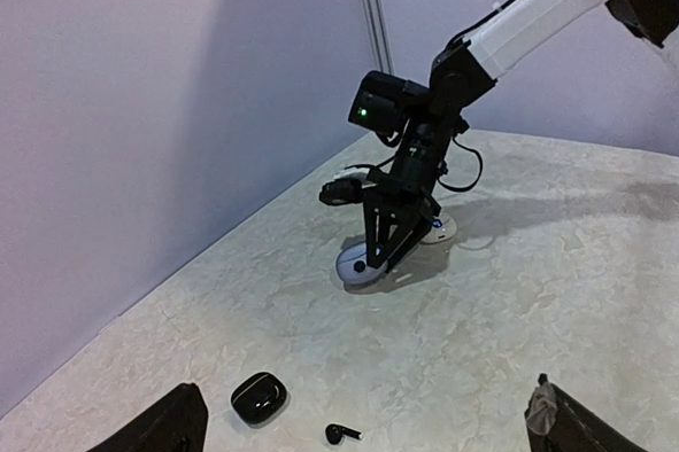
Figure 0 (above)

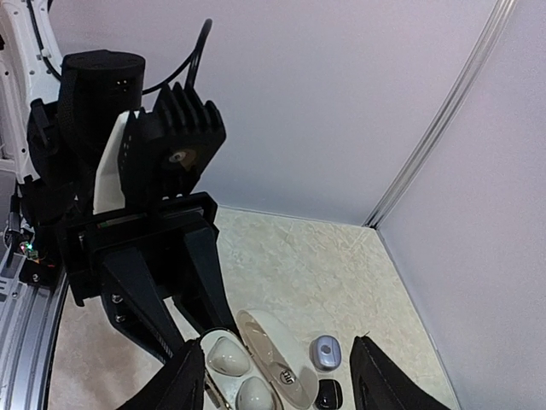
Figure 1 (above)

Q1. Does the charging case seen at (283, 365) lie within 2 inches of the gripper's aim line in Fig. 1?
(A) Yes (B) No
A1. A

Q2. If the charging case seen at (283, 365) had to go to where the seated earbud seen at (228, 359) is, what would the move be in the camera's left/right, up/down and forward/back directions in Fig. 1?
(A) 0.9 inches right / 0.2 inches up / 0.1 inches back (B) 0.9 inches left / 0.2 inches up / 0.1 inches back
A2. B

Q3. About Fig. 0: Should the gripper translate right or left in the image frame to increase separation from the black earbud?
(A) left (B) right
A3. B

